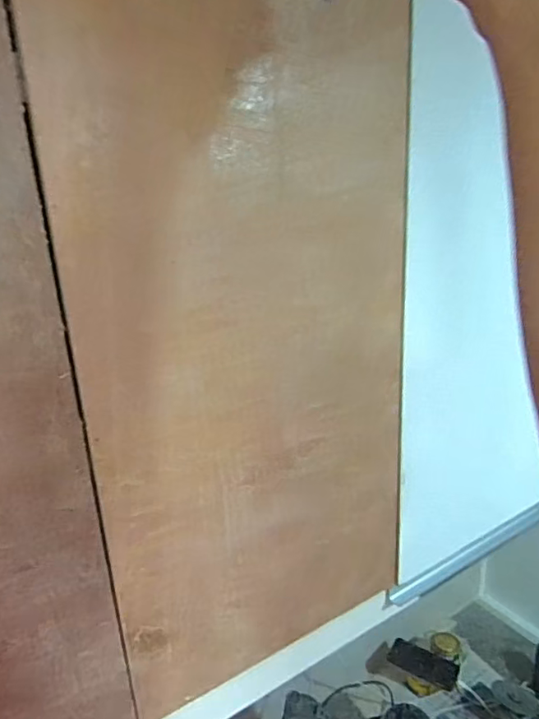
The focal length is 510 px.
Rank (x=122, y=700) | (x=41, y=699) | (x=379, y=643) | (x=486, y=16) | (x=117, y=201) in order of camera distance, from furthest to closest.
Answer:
(x=379, y=643), (x=122, y=700), (x=41, y=699), (x=117, y=201), (x=486, y=16)

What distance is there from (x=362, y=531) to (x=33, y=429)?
1.421 feet

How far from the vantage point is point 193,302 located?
0.463 metres

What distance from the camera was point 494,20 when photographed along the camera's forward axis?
0.279 m

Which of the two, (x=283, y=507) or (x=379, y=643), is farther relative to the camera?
(x=379, y=643)

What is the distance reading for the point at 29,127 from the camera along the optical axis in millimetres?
370

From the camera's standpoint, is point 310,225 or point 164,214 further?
point 310,225

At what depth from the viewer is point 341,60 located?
1.576 ft

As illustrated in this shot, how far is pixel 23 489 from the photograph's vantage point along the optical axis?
1.378 feet

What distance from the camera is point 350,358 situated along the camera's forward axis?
58.3 cm

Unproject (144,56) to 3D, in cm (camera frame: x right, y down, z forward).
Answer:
(-9.6, -23.2, 39.4)

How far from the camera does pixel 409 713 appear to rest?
100.3 centimetres

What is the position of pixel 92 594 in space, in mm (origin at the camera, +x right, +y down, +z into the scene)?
(-164, 217, 476)

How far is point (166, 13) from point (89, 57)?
7.1cm

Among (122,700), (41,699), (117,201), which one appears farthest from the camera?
(122,700)

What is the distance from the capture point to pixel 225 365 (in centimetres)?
49.5

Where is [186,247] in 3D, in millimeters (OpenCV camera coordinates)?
(-72, -97, 447)

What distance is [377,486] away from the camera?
657 millimetres

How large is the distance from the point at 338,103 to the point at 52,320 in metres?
0.328

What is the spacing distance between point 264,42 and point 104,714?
646 millimetres

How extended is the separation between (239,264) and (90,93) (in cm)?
18.1

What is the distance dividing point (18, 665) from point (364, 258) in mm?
503
